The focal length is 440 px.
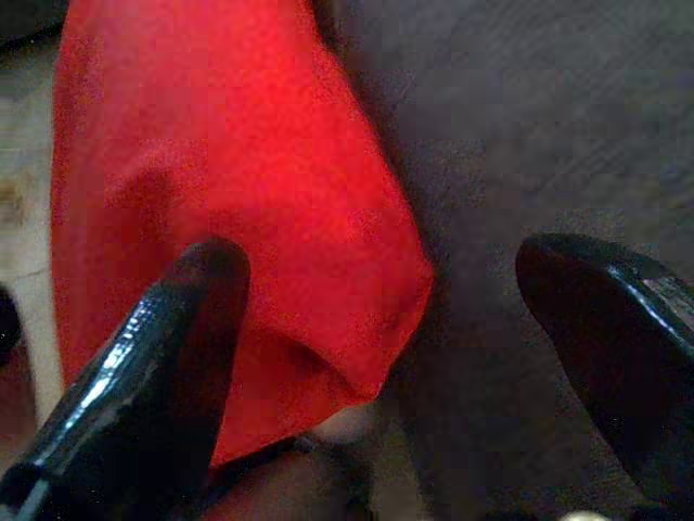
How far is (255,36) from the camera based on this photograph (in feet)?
0.428

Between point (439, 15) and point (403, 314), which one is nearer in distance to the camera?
point (403, 314)

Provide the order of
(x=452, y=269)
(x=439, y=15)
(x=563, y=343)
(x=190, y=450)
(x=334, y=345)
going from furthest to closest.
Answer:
(x=439, y=15)
(x=452, y=269)
(x=334, y=345)
(x=563, y=343)
(x=190, y=450)

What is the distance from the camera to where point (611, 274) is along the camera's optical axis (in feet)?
0.231

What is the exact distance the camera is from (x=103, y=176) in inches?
5.41

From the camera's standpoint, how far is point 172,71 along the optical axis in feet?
0.428

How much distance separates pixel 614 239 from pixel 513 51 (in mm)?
76

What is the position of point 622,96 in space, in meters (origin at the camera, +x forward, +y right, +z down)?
(0.123, 0.076, -0.044)

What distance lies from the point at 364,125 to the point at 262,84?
0.043m

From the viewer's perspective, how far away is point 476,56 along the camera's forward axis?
156 millimetres

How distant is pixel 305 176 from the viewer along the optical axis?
11.7 cm

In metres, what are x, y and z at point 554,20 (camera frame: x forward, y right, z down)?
(0.146, 0.067, -0.077)

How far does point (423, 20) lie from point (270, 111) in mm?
94

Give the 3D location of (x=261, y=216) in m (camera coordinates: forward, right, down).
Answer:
(0.110, -0.022, -0.009)

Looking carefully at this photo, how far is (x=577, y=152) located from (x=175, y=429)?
120 millimetres

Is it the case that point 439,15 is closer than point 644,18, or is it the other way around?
point 644,18

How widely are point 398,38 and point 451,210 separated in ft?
0.281

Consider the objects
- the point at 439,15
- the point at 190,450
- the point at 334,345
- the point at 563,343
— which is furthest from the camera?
the point at 439,15

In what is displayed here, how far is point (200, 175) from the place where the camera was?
0.380ft

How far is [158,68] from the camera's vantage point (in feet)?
0.439

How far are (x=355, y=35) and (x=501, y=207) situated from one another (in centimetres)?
11.8

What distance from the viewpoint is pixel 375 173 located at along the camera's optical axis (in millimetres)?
139

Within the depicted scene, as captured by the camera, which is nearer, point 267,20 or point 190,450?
point 190,450
